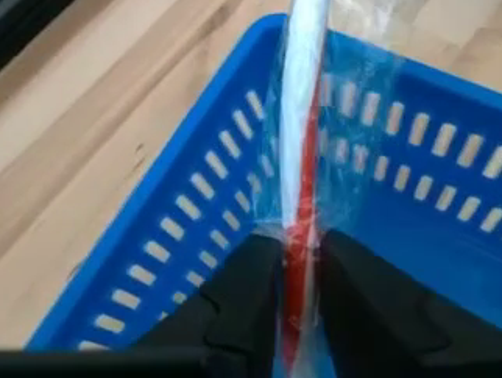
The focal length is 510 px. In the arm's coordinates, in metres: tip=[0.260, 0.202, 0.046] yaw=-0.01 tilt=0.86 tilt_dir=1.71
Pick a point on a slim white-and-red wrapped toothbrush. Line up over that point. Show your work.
Slim white-and-red wrapped toothbrush: pixel (300, 177)
Spot straight below the gripper: (300, 255)
Gap right in the picture ≈ 0.002 m
Gap up in the picture ≈ 0.014 m
Picture right, in the arm's axes = (cos(yaw), sin(yaw)) = (cos(-0.01), sin(-0.01)) = (1.000, -0.010)
Picture up, in the arm's axes = (-sin(yaw), cos(yaw)) = (0.010, 1.000)
Move = gap right × picture right + gap up × picture up = 0.002 × (1.000, -0.010) + 0.014 × (0.010, 1.000) = (0.002, 0.014) m
Target = tip + move = (0.260, 0.202) + (0.002, 0.014) = (0.262, 0.216) m
Length of the move = √(0.002² + 0.014²) = 0.014 m
Already lined up (within 0.02 m)? 0.014 < 0.02, so yes
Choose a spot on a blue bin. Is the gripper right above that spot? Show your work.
Blue bin: pixel (501, 217)
Spot straight below the gripper: (300, 255)
Gap right in the picture ≈ 0.054 m
Gap up in the picture ≈ 0.020 m
Picture right, in the arm's axes = (cos(yaw), sin(yaw)) = (cos(-0.01), sin(-0.01)) = (1.000, -0.010)
Picture up, in the arm's axes = (-sin(yaw), cos(yaw)) = (0.010, 1.000)
Move = gap right × picture right + gap up × picture up = 0.054 × (1.000, -0.010) + 0.020 × (0.010, 1.000) = (0.054, 0.019) m
Target = tip + move = (0.260, 0.202) + (0.054, 0.019) = (0.314, 0.221) m
Length of the move = √(0.054² + 0.019²) = 0.057 m
Lined up (within 0.02 m)? 0.057 ≥ 0.02, so no
